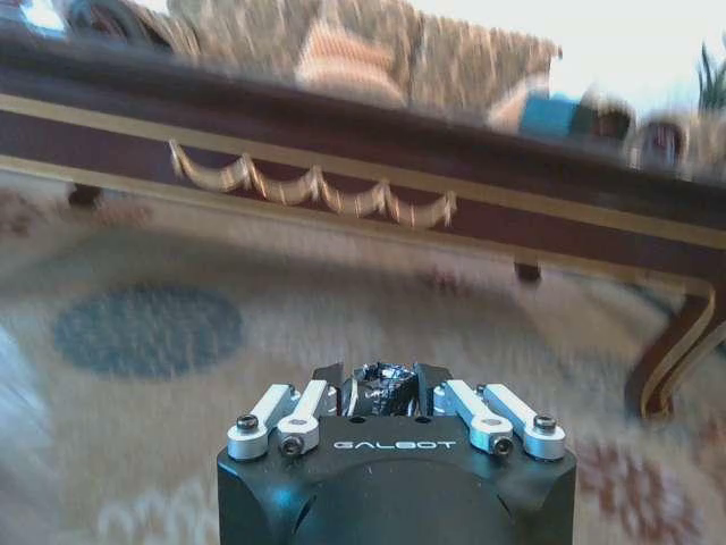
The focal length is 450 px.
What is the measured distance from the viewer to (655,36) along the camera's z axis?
100.77 inches

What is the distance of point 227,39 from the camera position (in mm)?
2229

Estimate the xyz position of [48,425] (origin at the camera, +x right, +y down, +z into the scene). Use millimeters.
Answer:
(-450, 218, 641)

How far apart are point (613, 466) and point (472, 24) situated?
221.9 cm

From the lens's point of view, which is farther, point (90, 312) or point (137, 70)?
point (90, 312)

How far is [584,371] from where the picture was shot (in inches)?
42.83

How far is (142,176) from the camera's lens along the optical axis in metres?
0.70

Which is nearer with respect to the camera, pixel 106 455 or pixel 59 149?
pixel 106 455

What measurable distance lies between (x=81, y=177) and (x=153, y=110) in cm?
17.0

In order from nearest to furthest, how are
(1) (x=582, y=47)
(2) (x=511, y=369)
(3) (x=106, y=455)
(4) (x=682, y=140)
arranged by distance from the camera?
(3) (x=106, y=455), (2) (x=511, y=369), (4) (x=682, y=140), (1) (x=582, y=47)

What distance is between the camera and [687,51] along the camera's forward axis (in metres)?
2.59

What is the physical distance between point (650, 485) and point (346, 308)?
28.38 inches

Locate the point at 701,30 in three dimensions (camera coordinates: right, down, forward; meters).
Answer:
(1.988, -1.420, 2.550)

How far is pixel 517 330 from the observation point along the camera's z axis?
4.019 feet

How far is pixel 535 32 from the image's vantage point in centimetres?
254.7

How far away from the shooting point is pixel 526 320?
51.23 inches

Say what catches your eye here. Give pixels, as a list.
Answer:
- small dark crumpled scrap (380, 390)

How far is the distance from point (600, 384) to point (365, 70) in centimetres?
150.0
